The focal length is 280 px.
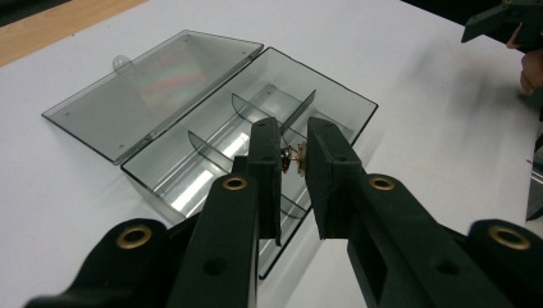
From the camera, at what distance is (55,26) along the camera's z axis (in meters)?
0.351

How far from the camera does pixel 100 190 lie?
8.96 inches

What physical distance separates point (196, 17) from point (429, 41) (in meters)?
0.337

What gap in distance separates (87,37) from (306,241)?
341 mm

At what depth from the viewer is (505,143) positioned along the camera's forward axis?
30.9 cm

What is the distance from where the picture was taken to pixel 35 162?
0.235m

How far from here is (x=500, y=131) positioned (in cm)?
31.8

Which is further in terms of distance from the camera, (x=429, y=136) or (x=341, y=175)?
(x=429, y=136)

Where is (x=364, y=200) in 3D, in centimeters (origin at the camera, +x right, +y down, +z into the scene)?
(2.4, 1.2, 7.2)

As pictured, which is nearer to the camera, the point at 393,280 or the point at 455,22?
the point at 393,280

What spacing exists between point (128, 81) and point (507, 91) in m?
0.465

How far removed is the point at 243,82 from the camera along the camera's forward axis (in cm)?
27.9

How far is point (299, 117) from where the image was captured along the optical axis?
288 mm

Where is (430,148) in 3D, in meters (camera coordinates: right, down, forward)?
(0.169, -0.006, 0.293)

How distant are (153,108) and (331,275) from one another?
22.5cm

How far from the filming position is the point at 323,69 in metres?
0.345

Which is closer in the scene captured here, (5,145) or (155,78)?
(5,145)
